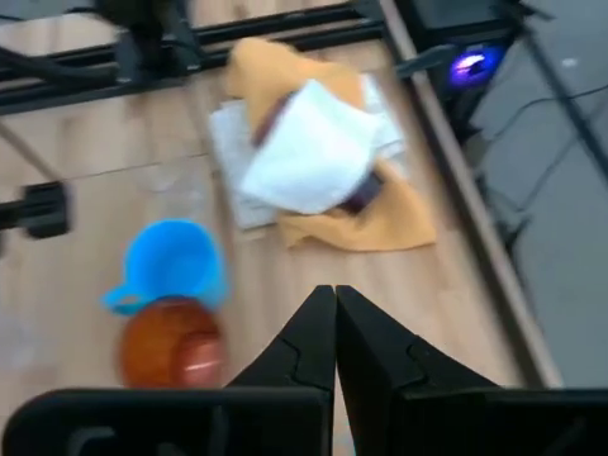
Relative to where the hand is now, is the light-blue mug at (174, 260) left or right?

Left.

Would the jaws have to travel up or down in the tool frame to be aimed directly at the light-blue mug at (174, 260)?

Down.

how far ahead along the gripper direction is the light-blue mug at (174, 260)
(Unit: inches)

12.8 in.

